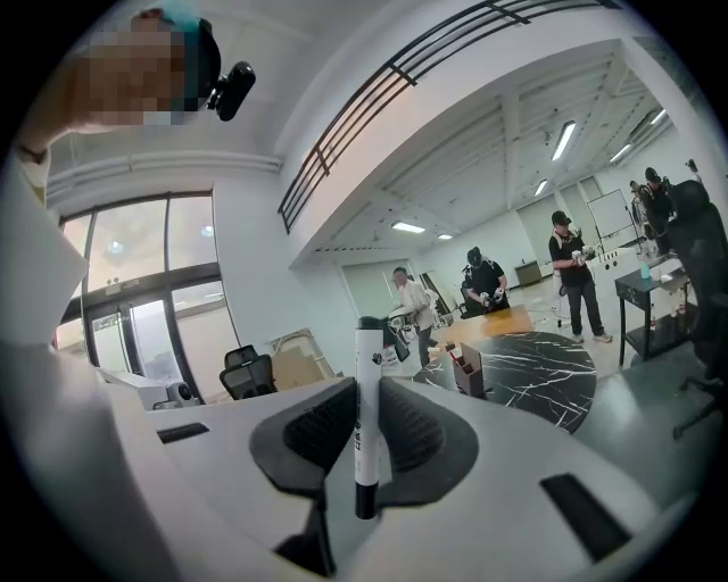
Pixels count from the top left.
Question: What's the range from the camera to pixel 237,371 in m?
Answer: Roughly 1.33 m.

Question: please estimate depth for pixel 309,268
Report lengths in m.
Answer: Maybe 3.61 m.

Question: Depth of pixel 283,283 from the viewer in m?
Answer: It's 3.14 m away.

Question: Can you tell how far pixel 352,285 is from the camera in m?
Answer: Estimated at 4.34 m.

Question: How far away from the viewer does pixel 232,325 sit in m?
Answer: 2.52 m, roughly.

Question: pixel 239,262 or pixel 431,211 nearer to camera
Answer: Pixel 239,262, it seems.

